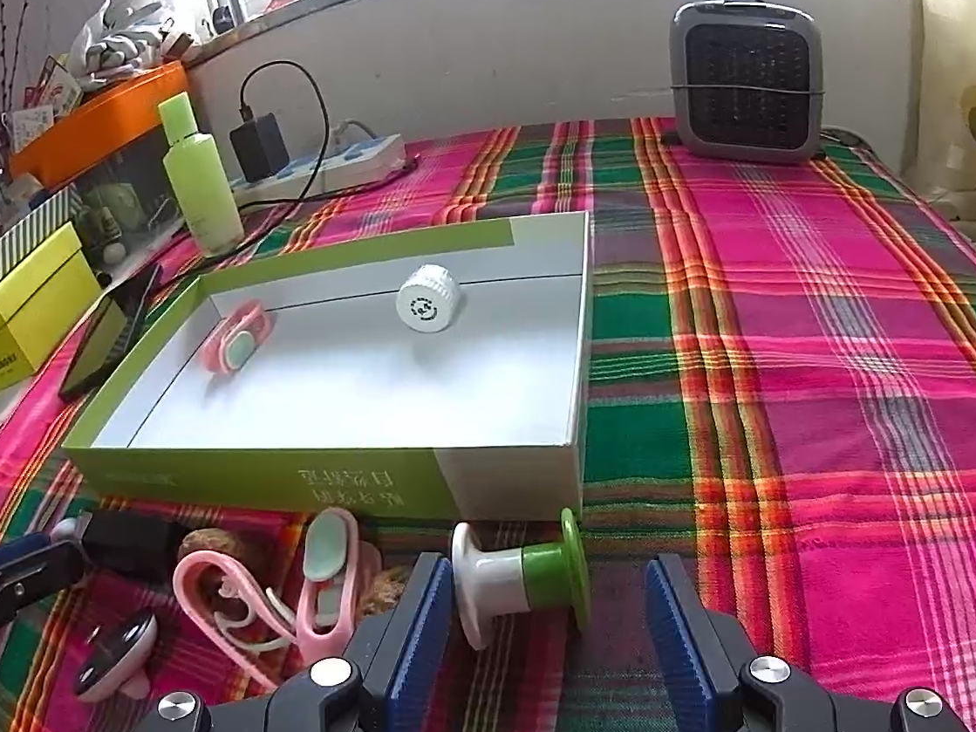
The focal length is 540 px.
Is the width of the white cap at pixel 425,297 smaller than 60 millimeters? (yes/no) Yes
The pink hook: which way does the white cap at pixel 425,297 have to move to get there, right or left? Left
Along the camera's depth axis, is the white cap at pixel 425,297 farther or closer than the pink hook? Farther
Moving the small heater horizontally to reach the white-and-green spool: right or left? Left
